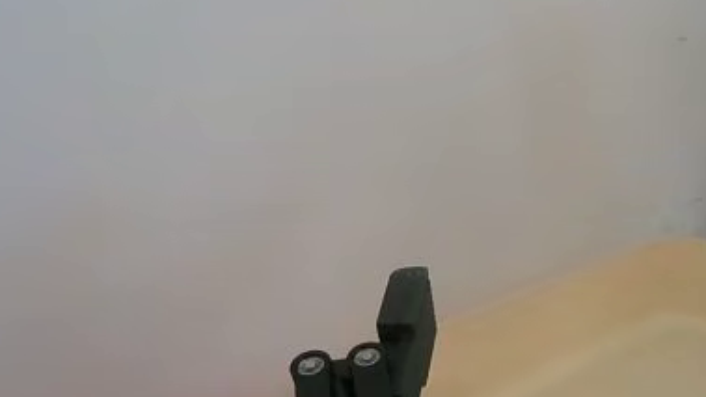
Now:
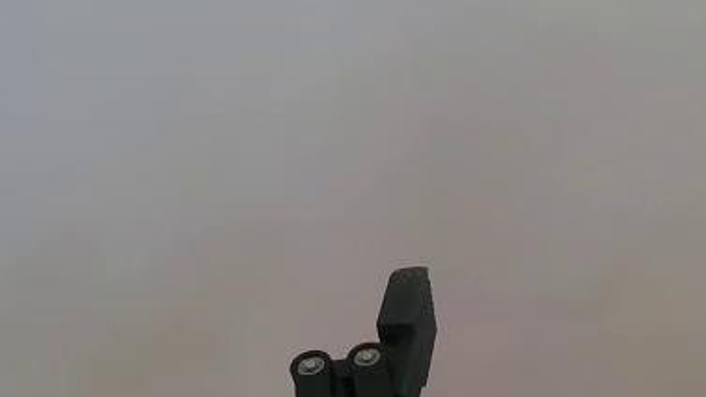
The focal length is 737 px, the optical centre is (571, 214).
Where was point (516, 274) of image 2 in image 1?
[171, 181]
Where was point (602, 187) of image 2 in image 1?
[267, 59]
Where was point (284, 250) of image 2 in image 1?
out of view
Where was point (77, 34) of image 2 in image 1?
out of view
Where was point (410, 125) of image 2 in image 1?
out of view
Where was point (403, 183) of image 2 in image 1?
out of view
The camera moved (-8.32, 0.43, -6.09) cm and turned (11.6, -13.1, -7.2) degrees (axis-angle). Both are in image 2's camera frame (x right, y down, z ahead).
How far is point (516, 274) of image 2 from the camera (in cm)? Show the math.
Match in image 1: (171, 181)
Lens distortion: small
With the camera's turn undone = (171, 181) rotated by (-11.6, 13.1, 7.2) degrees = (364, 292)
Disparity in x = 364 - 516 = -152 px
Pixels from centre = 364 - 571 = -207 px
Depth = (focal length · move right - pixels from centre · move ahead) / disparity = (737 · (-8.32) - (-207) · (-6.09)) / (-152) = (-6131.84 - 1260.63) / (-152) = -7392.47 / (-152) = 48.6 cm
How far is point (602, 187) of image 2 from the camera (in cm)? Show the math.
Match in image 1: (267, 59)
Lens distortion: small
With the camera's turn undone = (267, 59) rotated by (-11.6, 13.1, 7.2) degrees = (466, 192)
Disparity in x = 466 - 602 = -136 px
Pixels from centre = 466 - 571 = -105 px
Depth = (focal length · move right - pixels from centre · move ahead) / disparity = (737 · (-8.32) - (-105) · (-6.09)) / (-136) = (-6131.84 - 639.45) / (-136) = -6771.29 / (-136) = 49.8 cm
